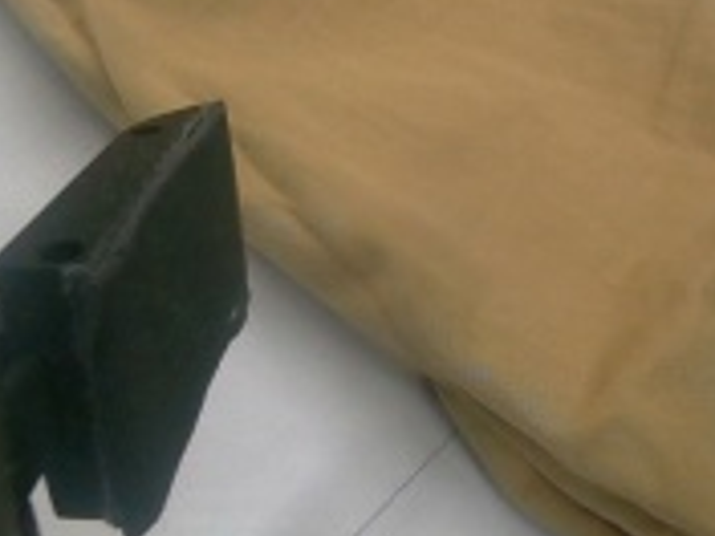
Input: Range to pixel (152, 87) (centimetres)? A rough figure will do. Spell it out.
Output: Nineteen centimetres.
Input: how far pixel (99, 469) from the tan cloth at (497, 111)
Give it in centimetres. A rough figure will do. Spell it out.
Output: Fifteen centimetres.
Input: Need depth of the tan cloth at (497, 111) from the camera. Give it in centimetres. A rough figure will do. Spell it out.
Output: Twenty-one centimetres.
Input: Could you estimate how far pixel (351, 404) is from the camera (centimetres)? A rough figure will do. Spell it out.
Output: Eighteen centimetres.
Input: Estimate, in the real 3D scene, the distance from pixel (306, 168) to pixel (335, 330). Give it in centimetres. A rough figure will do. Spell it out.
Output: Four centimetres.
